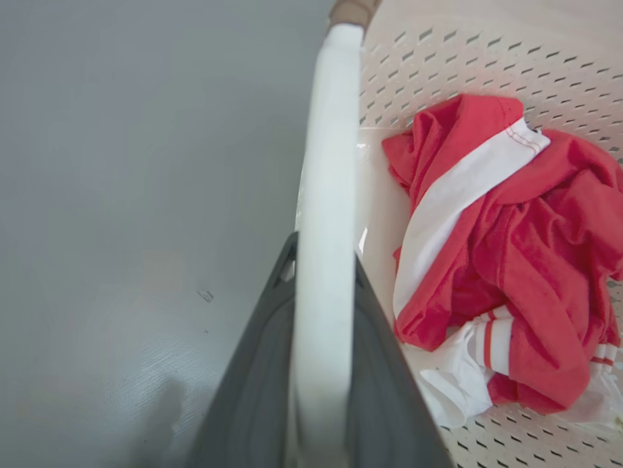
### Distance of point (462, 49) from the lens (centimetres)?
Around 14.2 cm.

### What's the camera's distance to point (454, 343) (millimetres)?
Roughly 180 mm from the viewpoint.

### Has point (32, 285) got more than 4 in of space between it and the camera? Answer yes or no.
Yes

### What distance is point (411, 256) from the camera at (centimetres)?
I'd say 17.8 cm.

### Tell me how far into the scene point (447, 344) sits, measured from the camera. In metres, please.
0.182 m or so.

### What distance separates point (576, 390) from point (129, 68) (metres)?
Around 0.317 m.

